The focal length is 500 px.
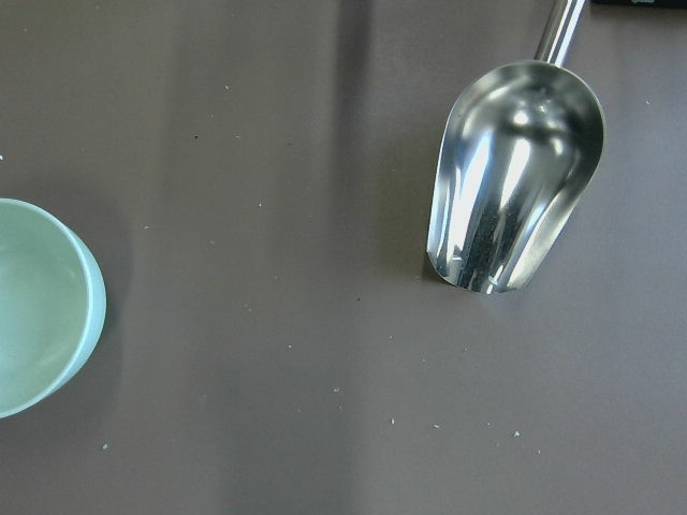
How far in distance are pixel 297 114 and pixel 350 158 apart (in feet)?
0.167

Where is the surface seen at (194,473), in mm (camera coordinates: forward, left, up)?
(334, 101, -147)

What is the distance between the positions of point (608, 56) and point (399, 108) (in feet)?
0.499

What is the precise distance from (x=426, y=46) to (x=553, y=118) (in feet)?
0.352

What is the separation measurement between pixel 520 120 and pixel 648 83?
0.357 ft

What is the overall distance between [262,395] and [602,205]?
0.874 feet

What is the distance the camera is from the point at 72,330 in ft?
1.133

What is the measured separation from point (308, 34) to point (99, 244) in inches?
8.52

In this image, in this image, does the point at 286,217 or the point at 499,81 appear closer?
the point at 499,81

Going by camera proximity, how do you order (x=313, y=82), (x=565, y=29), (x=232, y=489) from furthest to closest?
(x=313, y=82)
(x=232, y=489)
(x=565, y=29)

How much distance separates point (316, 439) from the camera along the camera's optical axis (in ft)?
1.090

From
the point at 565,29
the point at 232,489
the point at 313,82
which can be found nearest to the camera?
the point at 565,29

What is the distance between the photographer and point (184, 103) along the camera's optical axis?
36.6 centimetres

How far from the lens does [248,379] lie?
340mm

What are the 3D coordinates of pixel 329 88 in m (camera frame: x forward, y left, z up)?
(0.361, 0.012, 0.122)

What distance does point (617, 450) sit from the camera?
1.053ft

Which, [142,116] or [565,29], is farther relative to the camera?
[142,116]

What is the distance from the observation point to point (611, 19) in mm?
355

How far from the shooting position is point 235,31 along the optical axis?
0.370 m

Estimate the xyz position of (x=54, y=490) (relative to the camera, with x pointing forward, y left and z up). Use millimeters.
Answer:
(338, 199, -161)

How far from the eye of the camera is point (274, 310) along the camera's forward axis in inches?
13.55

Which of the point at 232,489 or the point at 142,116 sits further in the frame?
the point at 142,116

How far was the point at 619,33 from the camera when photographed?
35.3 cm
